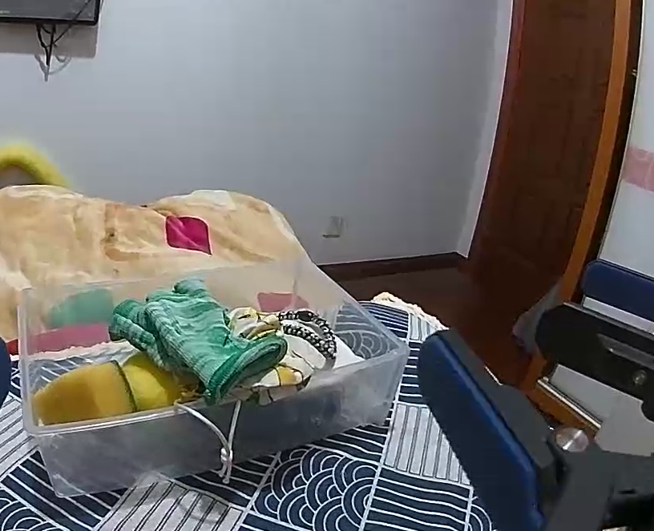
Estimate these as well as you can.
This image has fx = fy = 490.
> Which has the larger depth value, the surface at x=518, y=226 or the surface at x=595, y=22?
Out of the surface at x=518, y=226 and the surface at x=595, y=22, the one further from the camera is the surface at x=518, y=226.
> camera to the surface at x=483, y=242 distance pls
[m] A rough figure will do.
The surface at x=483, y=242 lies at roughly 2.5 metres from the camera.
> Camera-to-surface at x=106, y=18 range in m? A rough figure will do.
The surface at x=106, y=18 has a depth from the camera of 1.3 metres.
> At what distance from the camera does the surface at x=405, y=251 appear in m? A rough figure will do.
From the lens, the surface at x=405, y=251 is about 2.4 metres away.
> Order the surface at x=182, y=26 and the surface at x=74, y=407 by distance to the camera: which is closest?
Of the surface at x=74, y=407 and the surface at x=182, y=26, the one nearer the lens is the surface at x=74, y=407.
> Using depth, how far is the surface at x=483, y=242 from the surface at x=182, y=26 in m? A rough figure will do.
The actual distance between the surface at x=483, y=242 and the surface at x=182, y=26 is close to 1.8 metres.
